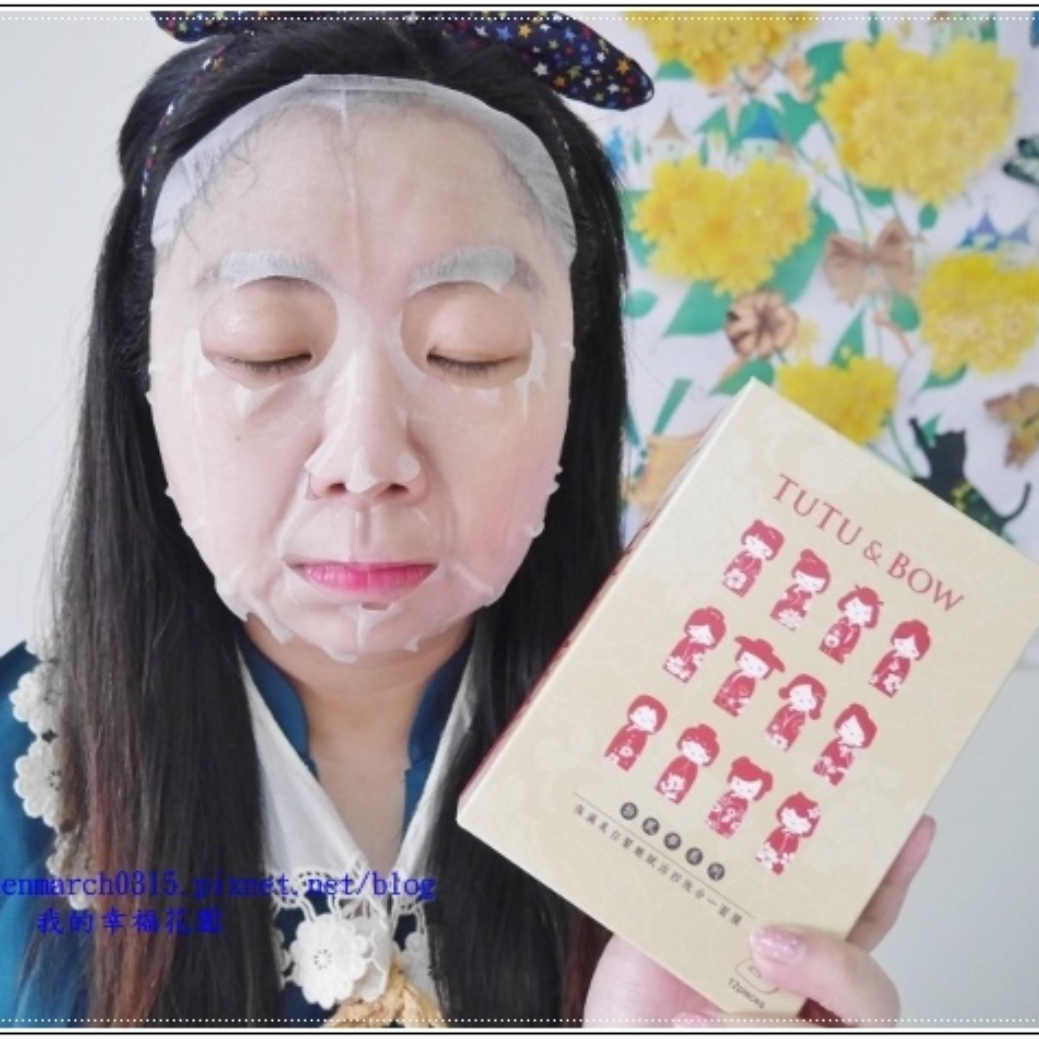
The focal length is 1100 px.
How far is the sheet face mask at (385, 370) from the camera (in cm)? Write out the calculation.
Opposite edges: (352, 75), (352, 665)
Actual size ≈ 19.3 cm
Size in pixels = 665 - 75 = 590 px
Distance = focal length · actual size / size in pixels = 1100 · 19.3 / 590 = 36.0 cm
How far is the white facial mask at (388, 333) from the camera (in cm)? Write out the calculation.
Opposite edges: (352, 75), (352, 663)
Actual size ≈ 19.2 cm
Size in pixels = 663 - 75 = 588 px
Distance = focal length · actual size / size in pixels = 1100 · 19.2 / 588 = 35.9 cm
